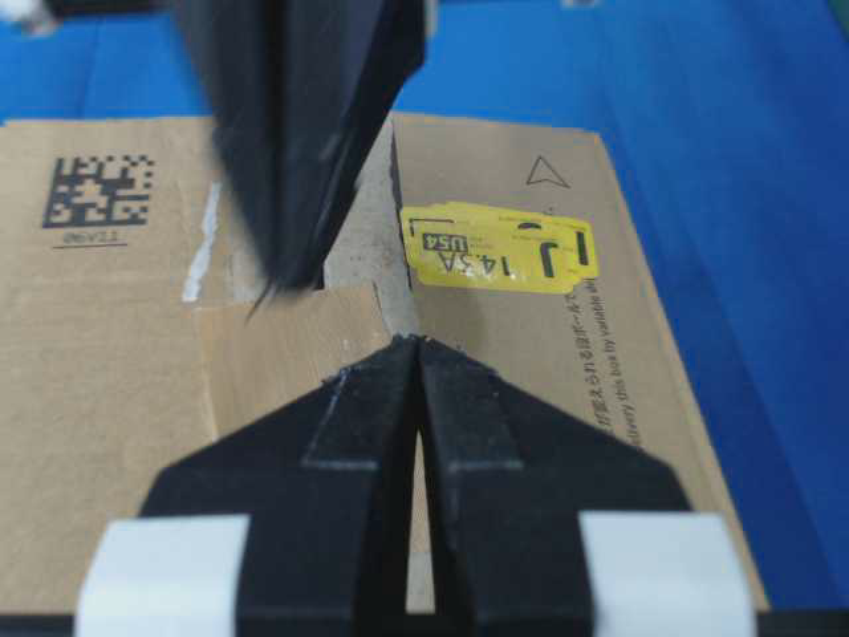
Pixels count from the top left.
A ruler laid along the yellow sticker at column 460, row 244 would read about 6cm.
